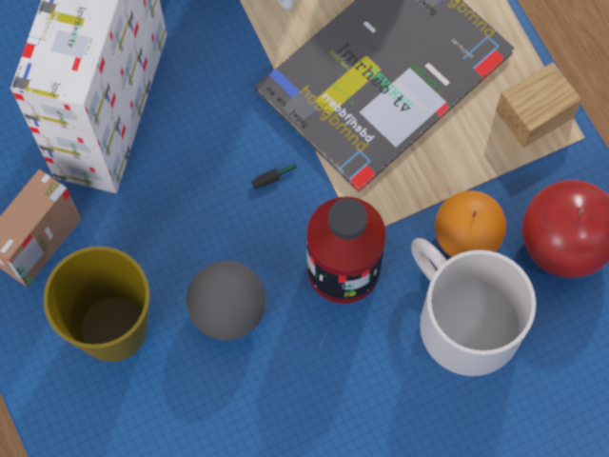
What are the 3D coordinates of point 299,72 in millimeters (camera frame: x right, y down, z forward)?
(-5, -140, 1262)

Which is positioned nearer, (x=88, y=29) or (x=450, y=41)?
(x=88, y=29)

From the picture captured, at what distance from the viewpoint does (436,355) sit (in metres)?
1.18

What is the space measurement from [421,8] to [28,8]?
363mm

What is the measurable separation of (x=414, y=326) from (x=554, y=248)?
0.14 m

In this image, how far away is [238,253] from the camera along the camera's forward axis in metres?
1.22

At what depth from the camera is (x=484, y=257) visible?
1147 mm

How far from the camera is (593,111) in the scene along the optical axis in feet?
6.34

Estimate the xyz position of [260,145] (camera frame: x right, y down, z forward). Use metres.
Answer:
(-0.040, -0.075, 1.252)

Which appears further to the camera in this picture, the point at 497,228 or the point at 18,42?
the point at 18,42

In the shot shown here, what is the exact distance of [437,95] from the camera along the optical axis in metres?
1.25

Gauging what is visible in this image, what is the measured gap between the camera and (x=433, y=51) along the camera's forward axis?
1.27 meters

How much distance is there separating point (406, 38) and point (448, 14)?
4.6 cm

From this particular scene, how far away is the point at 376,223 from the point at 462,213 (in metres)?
0.10

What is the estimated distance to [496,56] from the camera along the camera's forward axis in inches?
49.86

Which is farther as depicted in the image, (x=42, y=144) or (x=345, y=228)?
(x=42, y=144)

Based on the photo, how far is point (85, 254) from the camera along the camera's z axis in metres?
1.12
